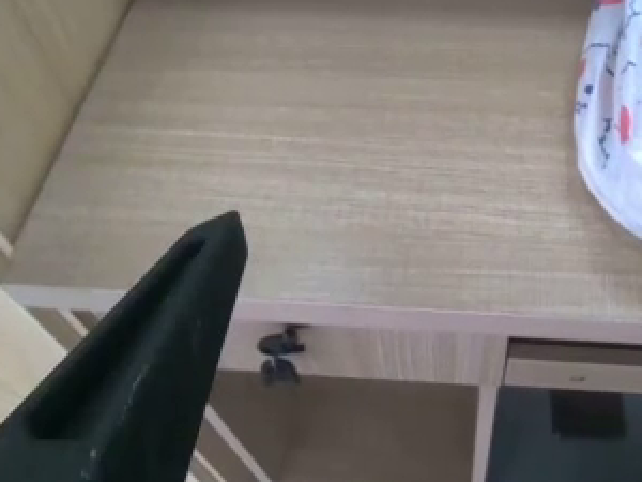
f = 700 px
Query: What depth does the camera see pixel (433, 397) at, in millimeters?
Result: That's 988 millimeters.
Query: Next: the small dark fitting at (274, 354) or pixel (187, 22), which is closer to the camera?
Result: The small dark fitting at (274, 354), it seems.
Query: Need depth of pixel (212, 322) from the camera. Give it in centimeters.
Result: I'd estimate 11.6 centimeters.
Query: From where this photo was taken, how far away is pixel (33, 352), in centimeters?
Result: Roughly 58.3 centimeters.
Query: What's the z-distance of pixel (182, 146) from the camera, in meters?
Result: Roughly 0.513 meters.
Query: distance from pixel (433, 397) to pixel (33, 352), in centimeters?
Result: Approximately 57.2 centimeters.
